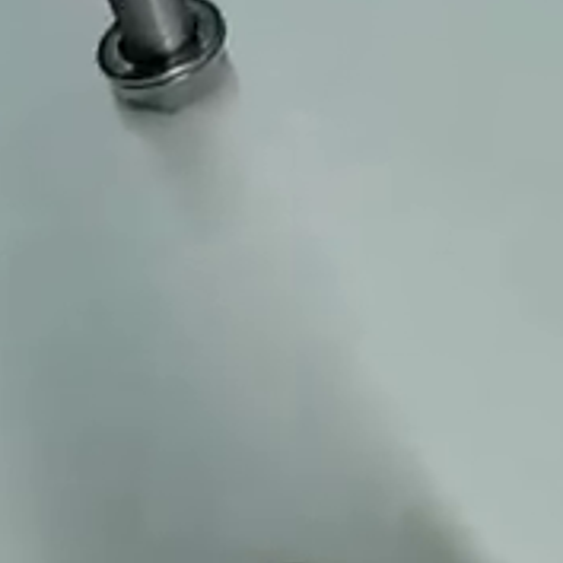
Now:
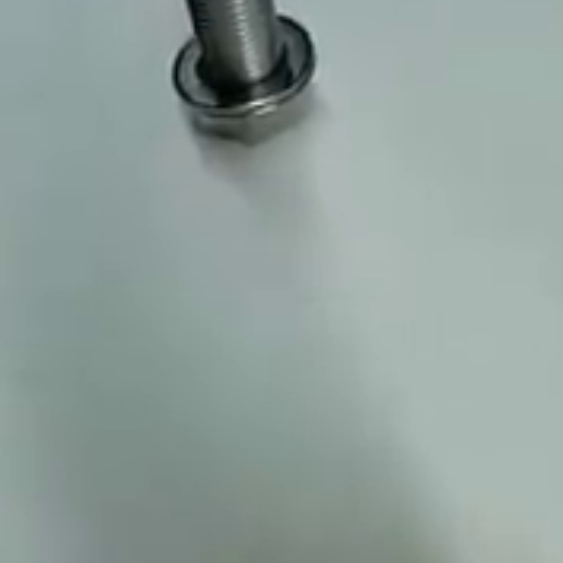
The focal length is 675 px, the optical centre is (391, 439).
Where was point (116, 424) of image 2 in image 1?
[37, 368]
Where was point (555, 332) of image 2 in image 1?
[445, 270]
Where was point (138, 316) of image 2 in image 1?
[61, 270]
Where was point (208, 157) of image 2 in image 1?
[131, 126]
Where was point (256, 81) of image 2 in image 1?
[169, 53]
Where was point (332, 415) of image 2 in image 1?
[229, 351]
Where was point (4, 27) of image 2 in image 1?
out of view
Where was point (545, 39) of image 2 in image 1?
[454, 6]
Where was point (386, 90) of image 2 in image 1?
[297, 59]
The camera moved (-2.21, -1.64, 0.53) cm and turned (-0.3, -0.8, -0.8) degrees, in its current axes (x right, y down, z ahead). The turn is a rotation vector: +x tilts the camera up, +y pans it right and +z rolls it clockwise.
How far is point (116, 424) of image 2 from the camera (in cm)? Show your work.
Match in image 1: (37, 368)
Lens distortion: too large to triangulate
Depth by eye ≈ 14.6 cm
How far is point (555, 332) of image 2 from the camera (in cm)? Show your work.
Match in image 1: (445, 270)
Lens distortion: small
Without the rotation = (445, 270) rotated by (0.3, 0.8, 0.8) degrees = (457, 267)
Shift in x = 457 − 555 = -98 px
Pixels from centre = 457 − 391 = 66 px
Depth = (focal length × move right − pixels from centre × move ahead) ÷ shift = (675 × (-2.21) − 66 × 0.53) ÷ (-98) = (-1491.75 − 34.98) ÷ (-98) = -1526.73 ÷ (-98) = 15.6 cm
